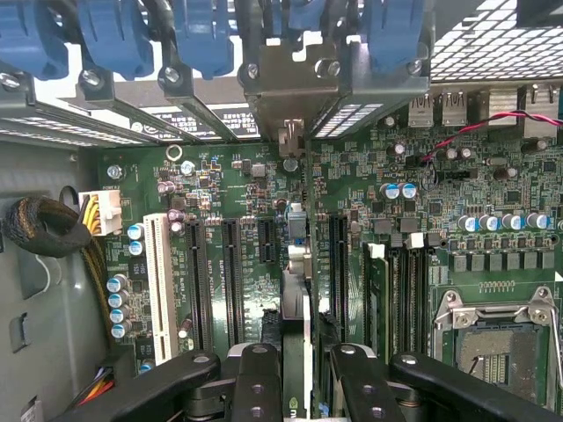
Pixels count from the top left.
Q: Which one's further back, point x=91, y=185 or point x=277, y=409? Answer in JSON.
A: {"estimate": "point x=91, y=185"}
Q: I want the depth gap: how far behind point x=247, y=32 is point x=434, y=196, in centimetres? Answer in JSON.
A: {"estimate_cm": 12.0}
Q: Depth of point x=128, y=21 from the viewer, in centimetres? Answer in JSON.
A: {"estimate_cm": 7.2}
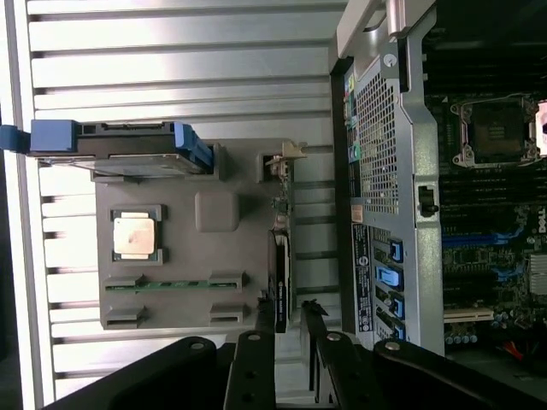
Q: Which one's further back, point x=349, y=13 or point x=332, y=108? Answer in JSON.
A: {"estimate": "point x=332, y=108"}
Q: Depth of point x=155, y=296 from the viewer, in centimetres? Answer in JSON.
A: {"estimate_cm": 37.2}
